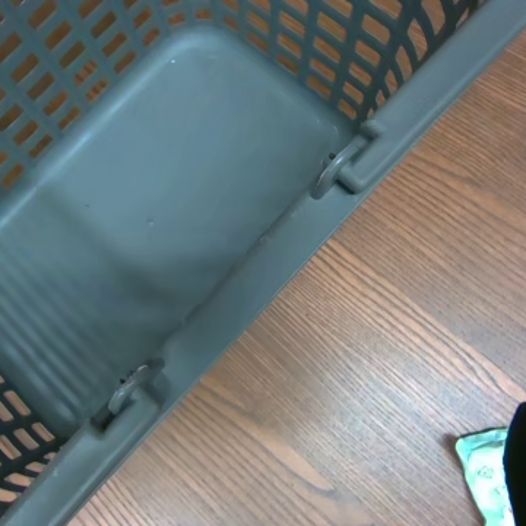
- How far must the end effector move forward until its tips are level with the grey basket at pixel (63, 173)? Answer in inches. Digits only.
= 14.6
- How much do the fingers need to go left or right to get in line with the grey basket at pixel (63, 173)? Answer in inches. Digits only. Count right as positive.
= -6.1
